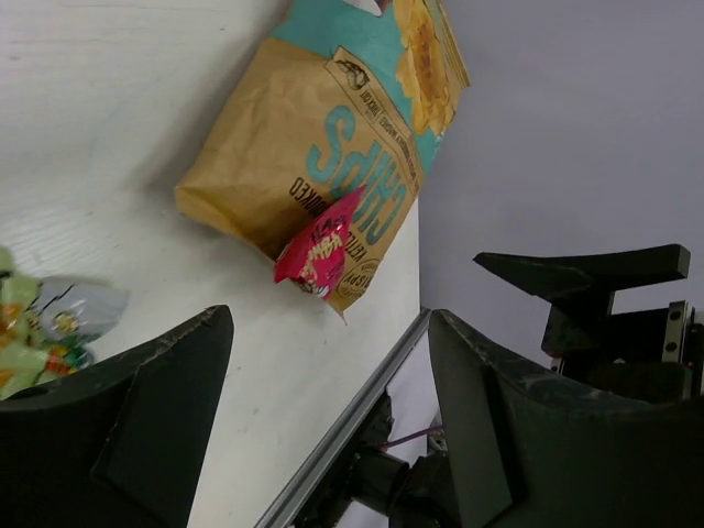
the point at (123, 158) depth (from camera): 21cm.
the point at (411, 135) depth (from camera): 31cm.
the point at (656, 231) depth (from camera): 49cm.
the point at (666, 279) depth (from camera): 26cm.
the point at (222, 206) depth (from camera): 24cm.
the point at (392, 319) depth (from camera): 55cm.
